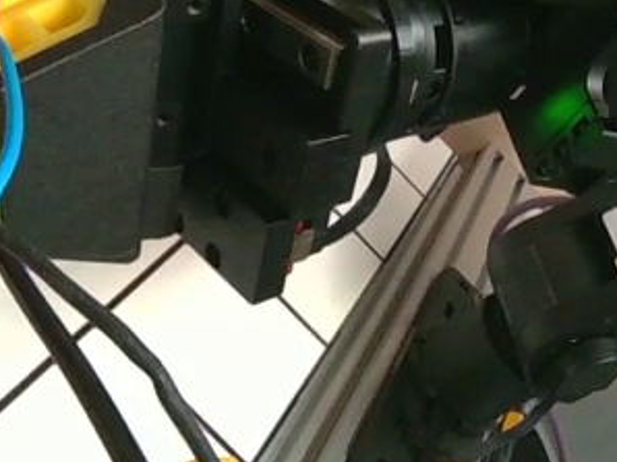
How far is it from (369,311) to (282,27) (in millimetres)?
353

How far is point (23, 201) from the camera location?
0.155 metres

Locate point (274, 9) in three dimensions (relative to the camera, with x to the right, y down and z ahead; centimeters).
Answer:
(-0.7, -4.7, 17.1)

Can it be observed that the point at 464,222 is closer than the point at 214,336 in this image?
No

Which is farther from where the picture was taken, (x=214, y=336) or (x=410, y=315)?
(x=410, y=315)

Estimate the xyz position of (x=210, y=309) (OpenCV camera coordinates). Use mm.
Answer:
(-50, 40, 424)

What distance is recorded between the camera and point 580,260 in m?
0.401

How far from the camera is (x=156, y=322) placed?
398 mm

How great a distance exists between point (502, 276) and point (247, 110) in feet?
0.934

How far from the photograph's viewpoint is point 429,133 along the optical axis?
23.8cm

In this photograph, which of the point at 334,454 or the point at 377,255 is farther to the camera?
the point at 377,255

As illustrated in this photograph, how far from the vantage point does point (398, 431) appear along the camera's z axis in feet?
1.478

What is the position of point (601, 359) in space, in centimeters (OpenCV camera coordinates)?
(14.2, 6.2, 39.5)

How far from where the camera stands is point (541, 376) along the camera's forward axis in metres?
0.419

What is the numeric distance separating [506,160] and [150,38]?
2.100 ft

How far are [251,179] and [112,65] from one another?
0.140 ft

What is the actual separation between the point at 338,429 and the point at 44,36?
323mm

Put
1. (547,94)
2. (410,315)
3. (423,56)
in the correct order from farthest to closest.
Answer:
1. (410,315)
2. (547,94)
3. (423,56)

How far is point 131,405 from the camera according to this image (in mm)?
365

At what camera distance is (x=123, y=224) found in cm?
17.6

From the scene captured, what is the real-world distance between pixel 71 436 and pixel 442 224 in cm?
35.6

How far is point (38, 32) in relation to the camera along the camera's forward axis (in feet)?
0.502

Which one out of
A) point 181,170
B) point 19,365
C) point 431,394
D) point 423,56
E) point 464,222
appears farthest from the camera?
point 464,222
